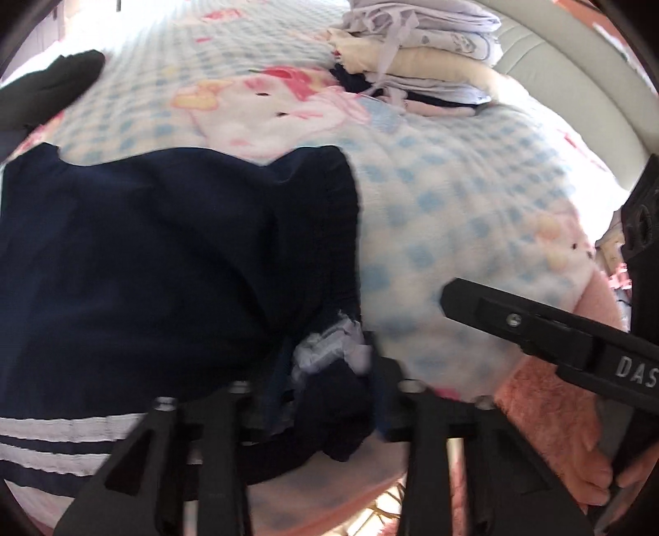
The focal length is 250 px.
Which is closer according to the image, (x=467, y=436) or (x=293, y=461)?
(x=467, y=436)

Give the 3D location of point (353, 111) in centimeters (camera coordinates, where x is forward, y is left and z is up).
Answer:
(17.9, -2.4, 13.6)

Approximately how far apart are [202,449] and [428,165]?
201 mm

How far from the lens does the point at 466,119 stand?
0.783 ft

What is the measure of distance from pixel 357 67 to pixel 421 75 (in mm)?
79

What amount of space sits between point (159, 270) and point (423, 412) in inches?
4.03

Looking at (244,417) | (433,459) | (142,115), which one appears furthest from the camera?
(142,115)

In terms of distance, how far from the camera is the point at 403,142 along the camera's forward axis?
0.17 m

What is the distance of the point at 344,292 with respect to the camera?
11.2 cm

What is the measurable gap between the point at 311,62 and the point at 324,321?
13.13 inches

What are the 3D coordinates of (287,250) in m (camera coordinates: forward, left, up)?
(0.101, 0.015, 0.010)

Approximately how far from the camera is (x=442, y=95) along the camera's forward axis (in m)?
0.24

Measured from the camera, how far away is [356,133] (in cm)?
15.8

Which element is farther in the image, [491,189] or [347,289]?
[491,189]

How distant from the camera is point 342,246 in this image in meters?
0.11

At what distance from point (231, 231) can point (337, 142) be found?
4.08 inches

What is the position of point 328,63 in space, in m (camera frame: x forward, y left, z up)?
(0.258, -0.006, 0.291)

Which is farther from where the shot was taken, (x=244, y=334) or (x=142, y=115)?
(x=142, y=115)

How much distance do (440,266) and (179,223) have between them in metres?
0.14

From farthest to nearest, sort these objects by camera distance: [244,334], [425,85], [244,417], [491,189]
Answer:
1. [425,85]
2. [491,189]
3. [244,334]
4. [244,417]

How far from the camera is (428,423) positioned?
2.20 inches

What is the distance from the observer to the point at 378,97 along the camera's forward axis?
0.748 ft

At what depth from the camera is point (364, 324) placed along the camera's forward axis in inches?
4.64
